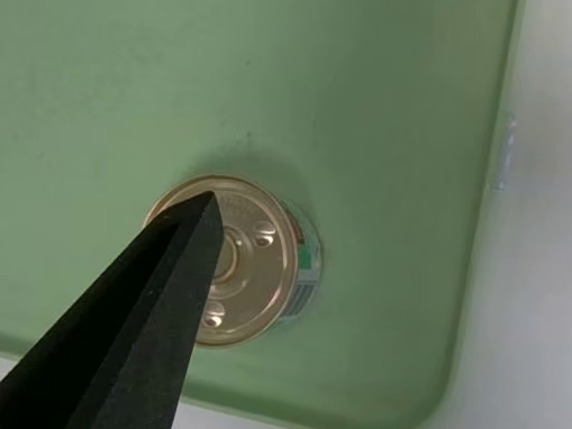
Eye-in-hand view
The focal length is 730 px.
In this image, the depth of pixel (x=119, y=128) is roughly 349 mm.
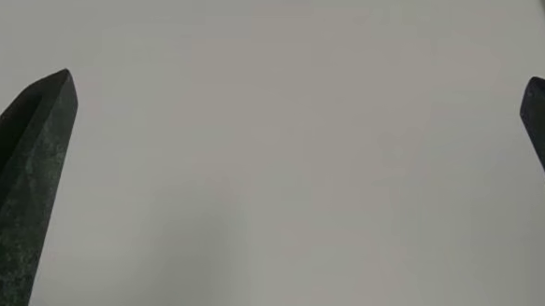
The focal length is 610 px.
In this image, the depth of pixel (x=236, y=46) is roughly 325 mm.
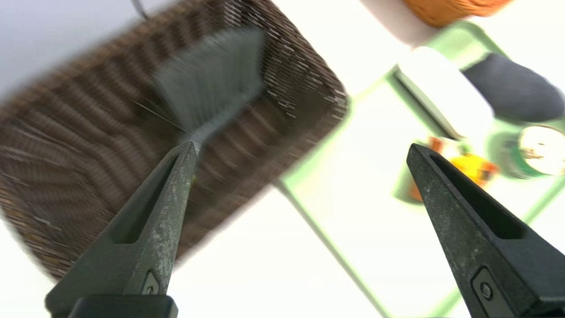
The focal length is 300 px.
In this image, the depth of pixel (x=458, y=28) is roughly 462 mm.
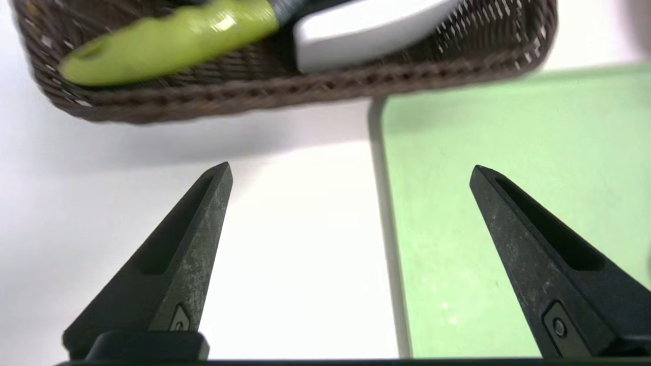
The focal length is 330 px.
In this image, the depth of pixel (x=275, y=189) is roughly 273 mm.
